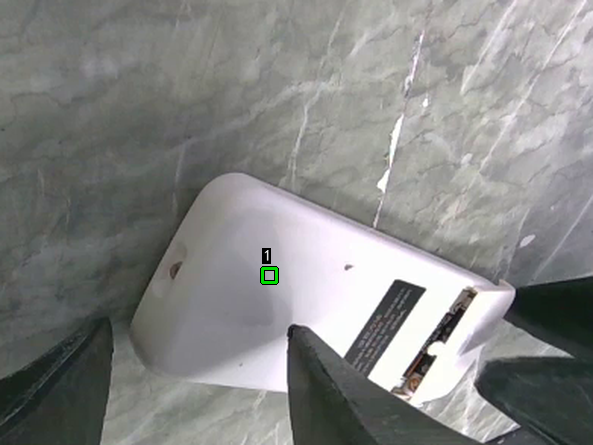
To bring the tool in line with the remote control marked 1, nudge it right.
